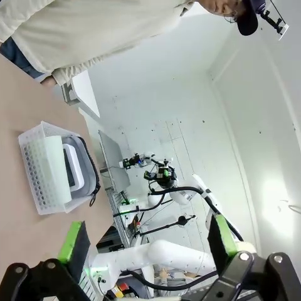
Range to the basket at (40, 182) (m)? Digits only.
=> 0.46
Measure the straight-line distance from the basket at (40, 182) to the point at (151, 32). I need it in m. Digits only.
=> 0.59
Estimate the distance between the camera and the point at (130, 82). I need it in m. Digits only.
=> 3.45
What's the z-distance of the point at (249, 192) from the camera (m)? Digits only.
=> 3.60
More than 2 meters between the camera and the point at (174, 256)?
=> no
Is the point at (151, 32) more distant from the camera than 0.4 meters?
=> yes
